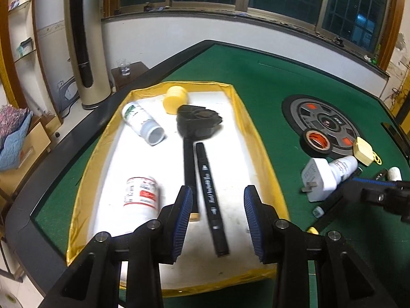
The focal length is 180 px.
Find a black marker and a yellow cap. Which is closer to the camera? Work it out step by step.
Black marker: at (209, 197), depth ~ 17.5 cm
Yellow cap: at (174, 99), depth ~ 27.0 cm
Depths: 17.5 < 27.0
Answer: black marker
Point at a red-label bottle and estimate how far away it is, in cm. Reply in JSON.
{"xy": [140, 200], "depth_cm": 14.2}
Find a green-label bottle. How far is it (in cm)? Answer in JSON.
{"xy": [141, 123], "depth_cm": 22.5}
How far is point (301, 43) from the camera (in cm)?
107.2
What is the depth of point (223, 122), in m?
0.285
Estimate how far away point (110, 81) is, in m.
1.638
